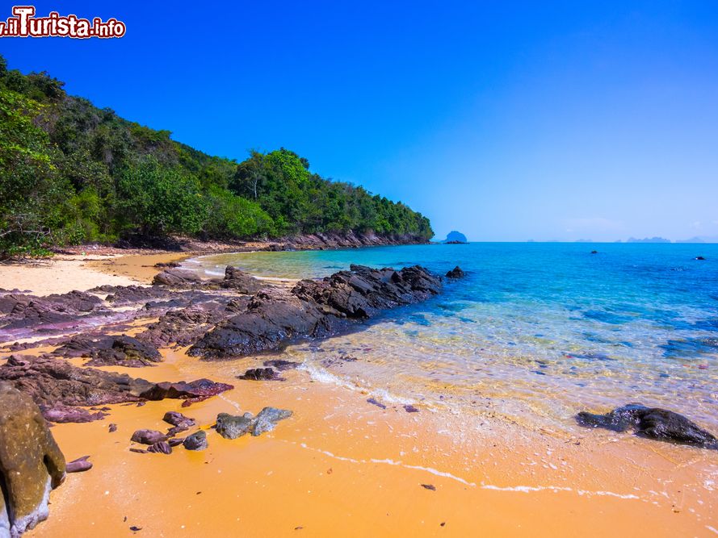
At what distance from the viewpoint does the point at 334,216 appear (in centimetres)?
7801

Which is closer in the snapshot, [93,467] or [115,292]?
[93,467]

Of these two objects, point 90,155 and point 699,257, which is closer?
point 90,155

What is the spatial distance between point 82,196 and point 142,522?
3730cm

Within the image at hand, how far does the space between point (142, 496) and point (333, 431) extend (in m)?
2.33

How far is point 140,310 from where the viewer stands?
11.4 m

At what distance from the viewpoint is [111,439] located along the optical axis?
451 centimetres

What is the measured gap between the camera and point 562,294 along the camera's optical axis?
65.2ft

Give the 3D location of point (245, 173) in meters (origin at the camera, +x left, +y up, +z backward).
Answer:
(21.37, 18.06, -66.97)

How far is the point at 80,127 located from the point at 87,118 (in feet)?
7.04

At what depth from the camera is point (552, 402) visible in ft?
20.7

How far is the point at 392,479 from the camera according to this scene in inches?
159

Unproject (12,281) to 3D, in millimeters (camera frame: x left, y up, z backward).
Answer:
(13157, -490, -13656)

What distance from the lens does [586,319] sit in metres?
13.7

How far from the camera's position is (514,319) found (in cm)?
1344

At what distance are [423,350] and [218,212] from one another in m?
44.6

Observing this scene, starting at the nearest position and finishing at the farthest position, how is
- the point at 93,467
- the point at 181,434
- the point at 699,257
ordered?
the point at 93,467
the point at 181,434
the point at 699,257

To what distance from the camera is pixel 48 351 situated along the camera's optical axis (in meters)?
7.51

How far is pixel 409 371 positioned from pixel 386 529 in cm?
451

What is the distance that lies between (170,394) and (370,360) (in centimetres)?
422

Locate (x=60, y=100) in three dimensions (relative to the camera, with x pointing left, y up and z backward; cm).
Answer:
(3871, 2188, -4650)

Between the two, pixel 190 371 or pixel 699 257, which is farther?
pixel 699 257

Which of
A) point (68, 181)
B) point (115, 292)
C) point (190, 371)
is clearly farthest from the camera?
point (68, 181)
